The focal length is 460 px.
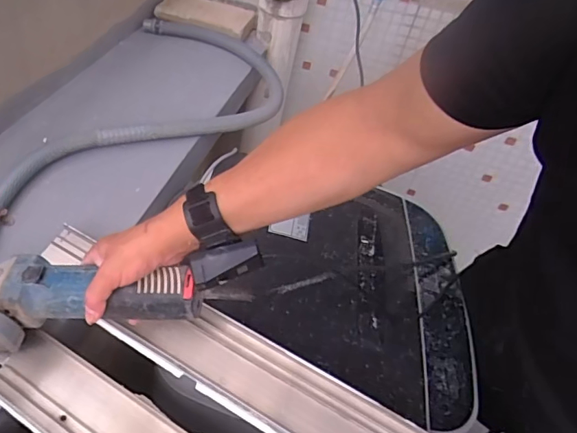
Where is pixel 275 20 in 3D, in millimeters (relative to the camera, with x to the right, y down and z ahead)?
(-32, -468, 1068)

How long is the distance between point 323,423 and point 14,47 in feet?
2.445

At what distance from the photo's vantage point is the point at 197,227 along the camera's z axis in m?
0.443

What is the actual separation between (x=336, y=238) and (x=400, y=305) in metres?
0.130

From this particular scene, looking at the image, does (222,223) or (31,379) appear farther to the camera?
(31,379)

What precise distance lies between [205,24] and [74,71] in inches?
13.71

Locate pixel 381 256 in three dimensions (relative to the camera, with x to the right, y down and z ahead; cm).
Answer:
(14.6, 6.0, 79.2)

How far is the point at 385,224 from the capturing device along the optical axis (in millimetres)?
819

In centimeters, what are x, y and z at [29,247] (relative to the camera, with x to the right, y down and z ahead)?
(-38.2, 4.6, 64.9)

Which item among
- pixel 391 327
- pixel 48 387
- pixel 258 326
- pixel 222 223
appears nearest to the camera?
pixel 222 223

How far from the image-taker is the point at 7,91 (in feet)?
2.403

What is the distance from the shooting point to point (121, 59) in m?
1.015

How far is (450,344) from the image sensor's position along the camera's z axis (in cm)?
71.3

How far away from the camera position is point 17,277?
469 millimetres

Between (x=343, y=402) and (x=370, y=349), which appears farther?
(x=370, y=349)

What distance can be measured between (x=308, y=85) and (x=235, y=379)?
3.099 ft

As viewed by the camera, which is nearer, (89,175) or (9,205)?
(9,205)

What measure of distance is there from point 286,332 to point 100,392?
0.230m

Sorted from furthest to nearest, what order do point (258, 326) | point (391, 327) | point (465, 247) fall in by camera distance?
point (465, 247) > point (391, 327) > point (258, 326)

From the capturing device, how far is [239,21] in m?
1.143

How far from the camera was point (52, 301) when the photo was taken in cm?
46.9

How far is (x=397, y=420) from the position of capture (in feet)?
1.799

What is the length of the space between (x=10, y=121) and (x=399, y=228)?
697 millimetres
